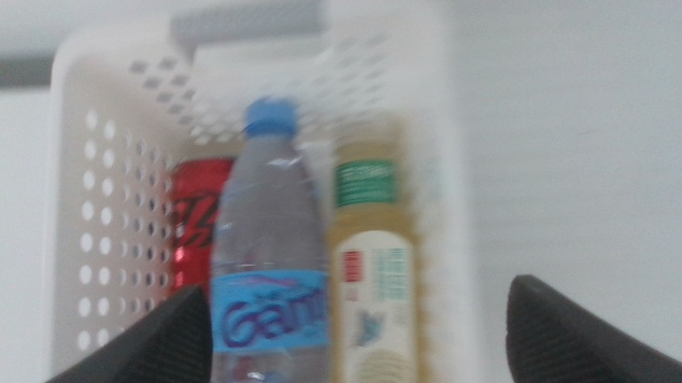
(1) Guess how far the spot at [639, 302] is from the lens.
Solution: 12.8 inches
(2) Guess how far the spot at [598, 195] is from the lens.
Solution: 13.4 inches
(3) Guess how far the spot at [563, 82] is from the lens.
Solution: 14.2 inches
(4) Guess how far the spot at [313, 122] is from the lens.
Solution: 12.4 inches
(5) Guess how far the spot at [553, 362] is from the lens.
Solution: 3.8 inches
